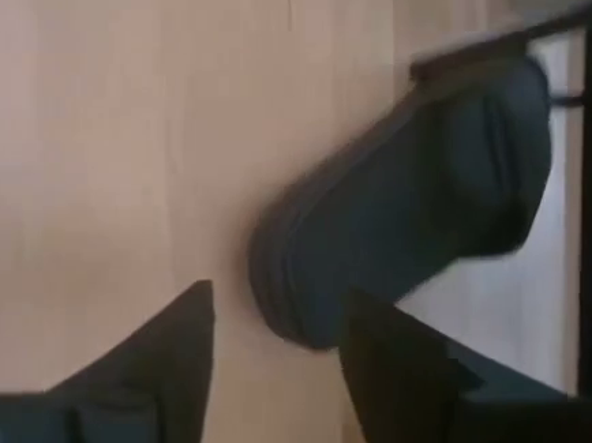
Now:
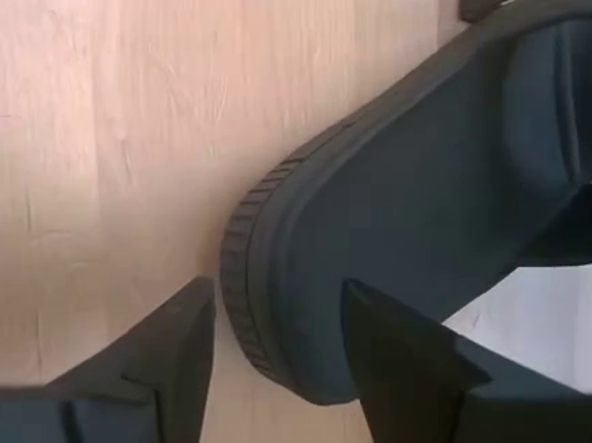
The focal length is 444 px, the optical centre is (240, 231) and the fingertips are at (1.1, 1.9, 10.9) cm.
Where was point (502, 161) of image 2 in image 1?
[446, 182]
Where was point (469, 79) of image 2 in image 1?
[415, 128]
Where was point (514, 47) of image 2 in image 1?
[447, 106]
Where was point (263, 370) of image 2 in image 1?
[272, 326]
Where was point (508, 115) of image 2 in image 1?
[447, 151]
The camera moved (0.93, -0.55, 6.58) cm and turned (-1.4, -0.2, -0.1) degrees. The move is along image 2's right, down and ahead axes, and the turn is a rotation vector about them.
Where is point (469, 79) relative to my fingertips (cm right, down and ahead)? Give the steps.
In image 1: (415, 128)
Lens distortion: small
Corrected for the turn = (415, 128) rotated by (1.4, 0.2, 0.1) degrees = (418, 117)
Disparity in x = 418 − 469 = -51 px
Pixels from centre = 418 − 240 = 178 px
Depth = (focal length × move right − pixels from centre × move ahead) / disparity = (444 × 0.93 − 178 × 6.58) / (-51) = (412.92 − 1171.24) / (-51) = -758.32 / (-51) = 14.9 cm
Right of the camera = (x − centre x) × depth / focal length = (469 − 240) × 14.9 / 444 = 7.7 cm
Down from the camera = (y − centre y) × depth / focal length = (79 − 231) × 14.9 / 444 = -5.1 cm
From the fingertips = (right, down, depth) − fingertips = (7.7, -5.1, 14.9) − (1.1, 1.9, 10.9) = (6.6, -7.0, 4.0) cm
Is that point where the fingertips would close? no
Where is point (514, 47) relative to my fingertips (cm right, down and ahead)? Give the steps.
In image 1: (447, 106)
Lens distortion: small
Corrected for the turn = (447, 106) rotated by (1.4, 0.2, 0.1) degrees = (451, 94)
Disparity in x = 451 − 514 = -63 px
Pixels from centre = 451 − 240 = 211 px
Depth = (focal length × move right − pixels from centre × move ahead) / disparity = (444 × 0.93 − 211 × 6.58) / (-63) = (412.92 − 1388.38) / (-63) = -975.46 / (-63) = 15.5 cm
Right of the camera ≈ 9.7 cm
Down from the camera ≈ -6.6 cm
From the fingertips = (right, down, depth) − fingertips = (9.7, -6.6, 15.5) − (1.1, 1.9, 10.9) = (8.6, -8.5, 4.6) cm
Is that point where the fingertips would close? no
